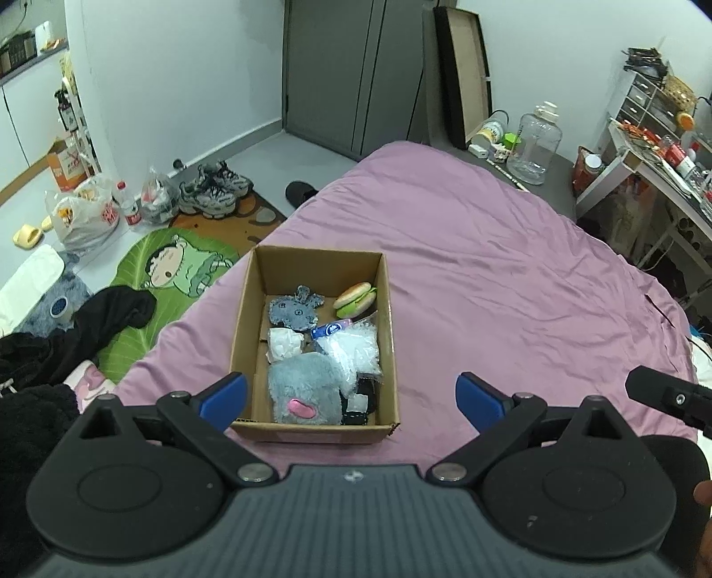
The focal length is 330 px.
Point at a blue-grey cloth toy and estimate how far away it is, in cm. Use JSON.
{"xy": [302, 382], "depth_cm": 27.7}
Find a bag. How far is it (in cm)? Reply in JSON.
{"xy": [85, 215], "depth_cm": 89.1}
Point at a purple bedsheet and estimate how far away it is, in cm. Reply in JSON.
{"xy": [503, 291], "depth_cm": 47.3}
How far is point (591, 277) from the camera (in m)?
0.510
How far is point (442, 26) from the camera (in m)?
0.579
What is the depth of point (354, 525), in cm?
4.6
